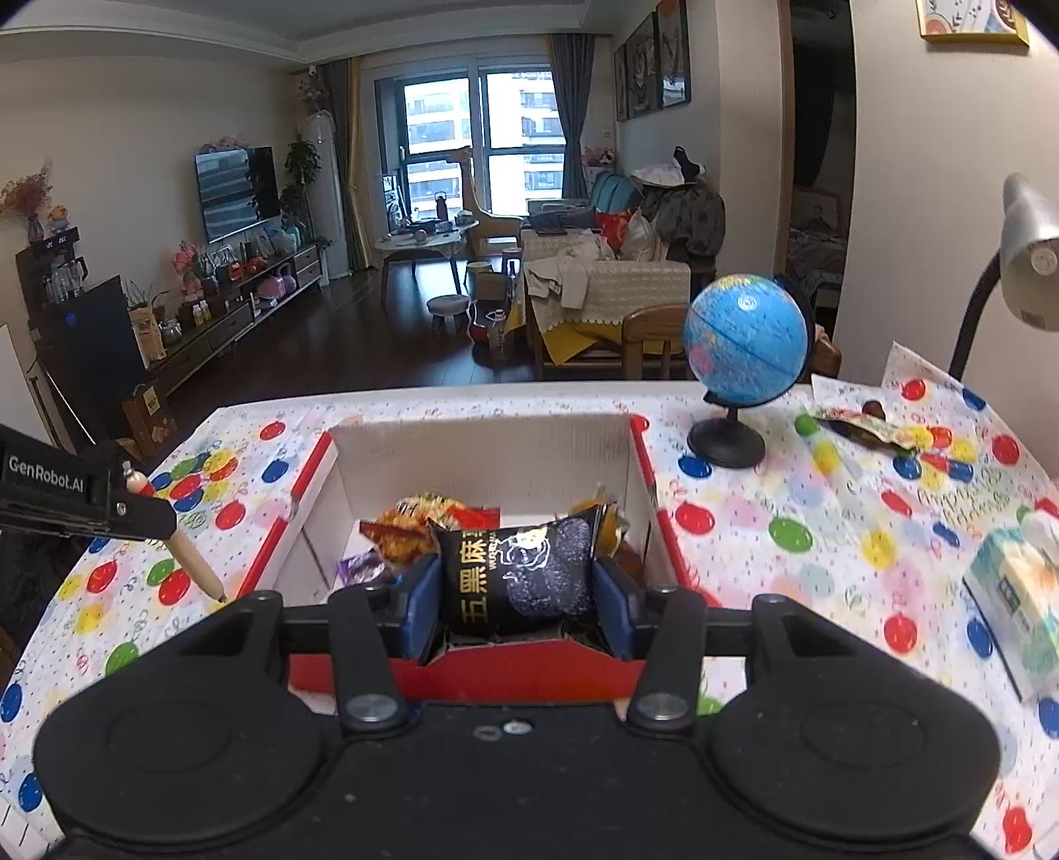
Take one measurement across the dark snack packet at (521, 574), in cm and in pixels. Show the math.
True span ~ 3.0 cm
Edge pixels: (517, 527), (528, 632)
Span in pixels = sqrt((528 - 517)**2 + (632 - 527)**2) = 106 px
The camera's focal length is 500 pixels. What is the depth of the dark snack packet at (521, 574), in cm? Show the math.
Depth = focal length * true span / span in pixels = 500 * 3.0 / 106 = 14.2 cm
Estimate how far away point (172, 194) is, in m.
2.29
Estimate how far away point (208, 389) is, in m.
2.49
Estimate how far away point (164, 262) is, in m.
2.35
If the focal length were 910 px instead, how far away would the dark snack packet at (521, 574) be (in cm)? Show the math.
Depth = focal length * true span / span in pixels = 910 * 3.0 / 106 = 25.8 cm
